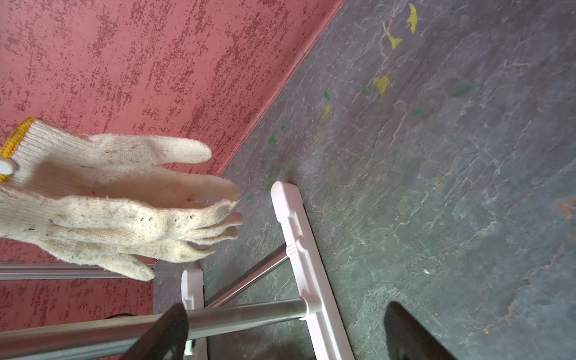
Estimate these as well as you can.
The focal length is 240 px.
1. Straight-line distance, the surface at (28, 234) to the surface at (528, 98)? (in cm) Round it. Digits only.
47
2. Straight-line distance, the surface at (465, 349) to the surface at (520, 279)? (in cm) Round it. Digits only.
8
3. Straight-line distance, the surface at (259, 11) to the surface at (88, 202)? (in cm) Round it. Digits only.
42
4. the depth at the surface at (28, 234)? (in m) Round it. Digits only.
0.18
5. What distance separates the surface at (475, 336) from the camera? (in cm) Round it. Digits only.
23
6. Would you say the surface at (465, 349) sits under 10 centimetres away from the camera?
no
